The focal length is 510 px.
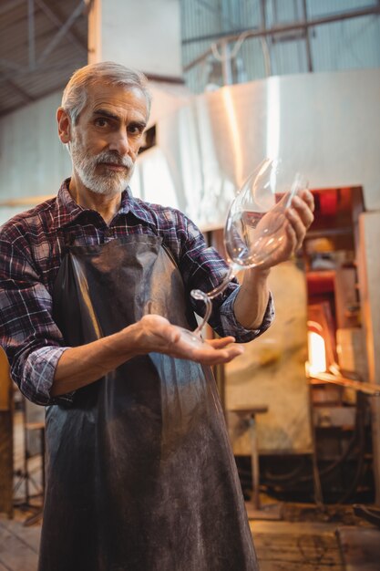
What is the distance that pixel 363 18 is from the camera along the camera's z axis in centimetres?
844

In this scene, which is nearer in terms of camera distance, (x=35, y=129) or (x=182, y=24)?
(x=182, y=24)

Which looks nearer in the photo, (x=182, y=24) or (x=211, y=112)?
(x=211, y=112)

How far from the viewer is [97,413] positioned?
4.28 ft

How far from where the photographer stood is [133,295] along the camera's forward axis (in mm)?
1368

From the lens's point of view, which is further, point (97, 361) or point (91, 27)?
point (91, 27)

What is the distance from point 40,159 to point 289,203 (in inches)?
444

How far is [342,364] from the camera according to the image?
16.2 ft

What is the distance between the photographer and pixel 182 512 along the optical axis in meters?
1.30

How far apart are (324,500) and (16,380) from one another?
13.0 feet

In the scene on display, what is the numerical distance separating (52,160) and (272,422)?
9.00 metres

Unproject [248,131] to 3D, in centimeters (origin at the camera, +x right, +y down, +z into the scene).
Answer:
(41, -109, 364)

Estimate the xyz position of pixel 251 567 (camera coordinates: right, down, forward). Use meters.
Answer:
(0.16, 0.76, 1.37)

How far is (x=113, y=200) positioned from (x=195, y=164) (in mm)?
2421

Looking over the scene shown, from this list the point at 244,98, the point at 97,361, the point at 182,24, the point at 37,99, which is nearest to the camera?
the point at 97,361

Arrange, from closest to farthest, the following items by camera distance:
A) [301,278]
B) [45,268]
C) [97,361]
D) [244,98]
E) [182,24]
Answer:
[97,361]
[45,268]
[244,98]
[301,278]
[182,24]

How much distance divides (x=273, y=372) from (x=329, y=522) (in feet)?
3.88

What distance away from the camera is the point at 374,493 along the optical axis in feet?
14.8

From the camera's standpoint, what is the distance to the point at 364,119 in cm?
352

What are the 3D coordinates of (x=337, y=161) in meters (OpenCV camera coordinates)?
(1.01, -0.85, 3.52)

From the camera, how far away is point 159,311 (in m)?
1.38

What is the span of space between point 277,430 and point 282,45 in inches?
252

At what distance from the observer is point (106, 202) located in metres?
1.51
